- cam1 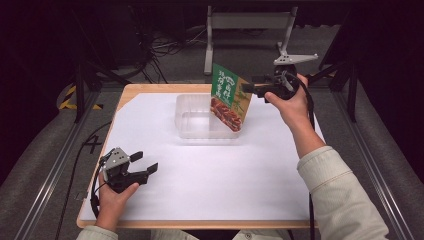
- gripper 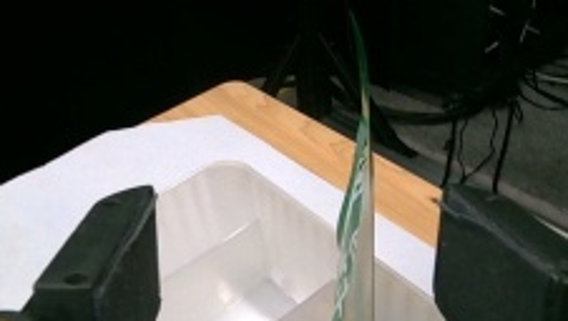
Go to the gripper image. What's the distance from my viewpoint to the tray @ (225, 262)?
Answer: 0.367 metres.
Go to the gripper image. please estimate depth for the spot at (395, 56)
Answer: 1.904 metres.
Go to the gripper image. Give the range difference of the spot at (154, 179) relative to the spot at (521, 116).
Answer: -1.149 metres.
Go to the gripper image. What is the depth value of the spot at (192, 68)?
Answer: 1.546 metres.
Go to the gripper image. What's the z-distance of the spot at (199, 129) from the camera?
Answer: 0.584 metres.
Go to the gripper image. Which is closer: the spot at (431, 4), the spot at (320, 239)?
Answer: The spot at (320, 239).
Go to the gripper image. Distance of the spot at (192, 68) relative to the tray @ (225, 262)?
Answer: 1.243 metres.
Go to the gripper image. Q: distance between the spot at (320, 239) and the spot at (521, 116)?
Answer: 1.510 metres.
